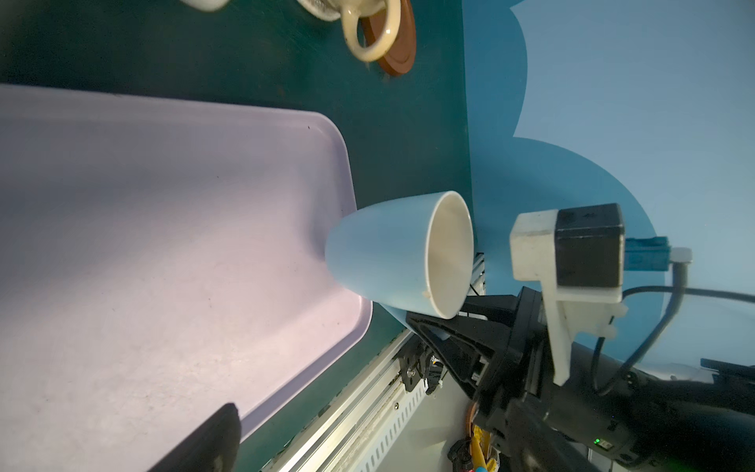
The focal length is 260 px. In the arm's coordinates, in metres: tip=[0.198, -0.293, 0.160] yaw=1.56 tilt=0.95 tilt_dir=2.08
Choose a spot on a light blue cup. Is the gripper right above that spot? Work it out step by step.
Light blue cup: at (399, 249)
Going straight down, the gripper lands at: (207, 331)
Error right in the image ≈ 0.070 m
Error up in the image ≈ 0.053 m
Image right, in the arm's axes = (cos(yaw), sin(yaw)) = (cos(1.56), sin(1.56)) = (0.011, 1.000)
Image up, in the arm's axes = (-sin(yaw), cos(yaw)) = (-1.000, 0.011)
Move = error right × image right + error up × image up = 0.070 × (0.011, 1.000) + 0.053 × (-1.000, 0.011) = (-0.052, 0.071) m
New position = tip + move = (0.198, -0.293) + (-0.052, 0.071) = (0.146, -0.222) m
Length of the move = √((-0.052)² + 0.071²) = 0.088 m
Lined up (within 0.02 m)? 0.088 ≥ 0.02, so no
